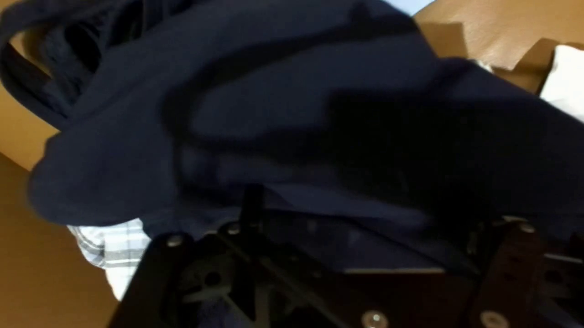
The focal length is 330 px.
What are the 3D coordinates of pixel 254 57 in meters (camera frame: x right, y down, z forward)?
(-0.019, -0.052, 0.160)

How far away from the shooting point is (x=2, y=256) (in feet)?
1.088

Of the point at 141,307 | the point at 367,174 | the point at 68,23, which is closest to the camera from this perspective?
the point at 141,307

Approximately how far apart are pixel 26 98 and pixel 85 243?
4.67 inches

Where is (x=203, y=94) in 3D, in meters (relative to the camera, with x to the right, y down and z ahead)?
(-0.043, -0.033, 0.160)

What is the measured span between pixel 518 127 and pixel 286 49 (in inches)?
4.32

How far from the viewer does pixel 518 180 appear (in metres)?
0.143

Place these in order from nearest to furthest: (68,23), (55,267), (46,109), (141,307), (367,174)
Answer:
1. (141,307)
2. (367,174)
3. (68,23)
4. (46,109)
5. (55,267)

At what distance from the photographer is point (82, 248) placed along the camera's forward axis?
279 millimetres

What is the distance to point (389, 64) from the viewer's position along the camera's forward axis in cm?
16.1

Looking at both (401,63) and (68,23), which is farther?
(68,23)

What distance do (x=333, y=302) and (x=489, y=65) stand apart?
0.716 feet

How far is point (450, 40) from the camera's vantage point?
0.219 metres

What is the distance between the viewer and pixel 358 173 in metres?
0.153

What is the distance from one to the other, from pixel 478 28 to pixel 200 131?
0.610ft

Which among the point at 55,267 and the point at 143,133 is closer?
the point at 143,133

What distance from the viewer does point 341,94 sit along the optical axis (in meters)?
0.162

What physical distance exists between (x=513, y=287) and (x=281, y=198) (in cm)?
9.7

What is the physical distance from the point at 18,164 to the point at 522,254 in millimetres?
458

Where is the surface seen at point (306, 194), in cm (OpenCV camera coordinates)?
(0.6, 1.4, 15.3)

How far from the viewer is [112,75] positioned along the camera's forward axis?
6.31 inches

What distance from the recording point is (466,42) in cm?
21.9
